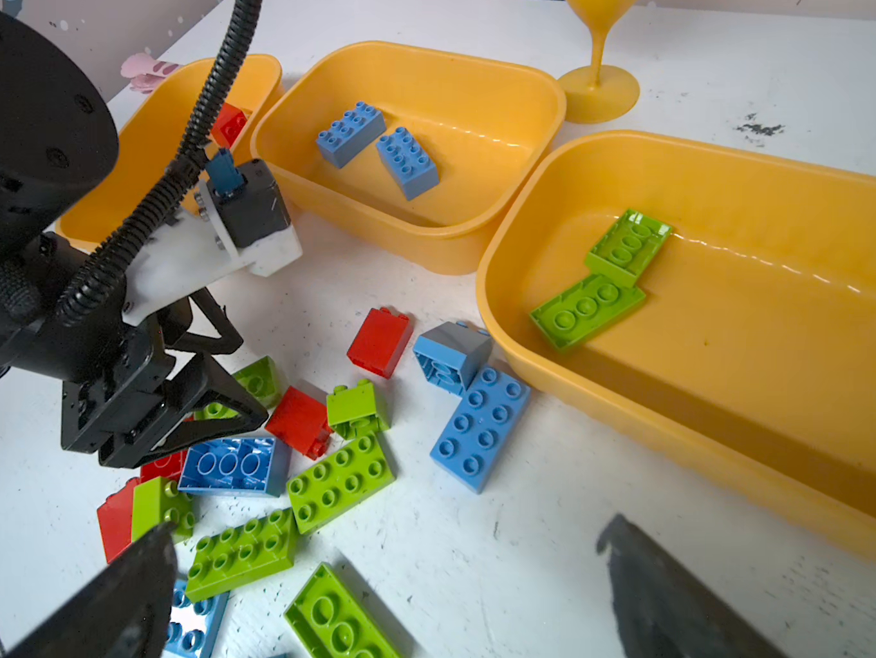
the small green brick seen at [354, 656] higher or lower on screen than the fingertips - lower
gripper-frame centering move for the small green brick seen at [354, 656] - left: 18 millimetres, then down: 162 millimetres
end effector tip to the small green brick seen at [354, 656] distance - 172 millimetres
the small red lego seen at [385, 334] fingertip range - 213 millimetres
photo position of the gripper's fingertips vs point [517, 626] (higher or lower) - higher
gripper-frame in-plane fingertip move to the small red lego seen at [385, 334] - left: 3 millimetres, then down: 73 millimetres
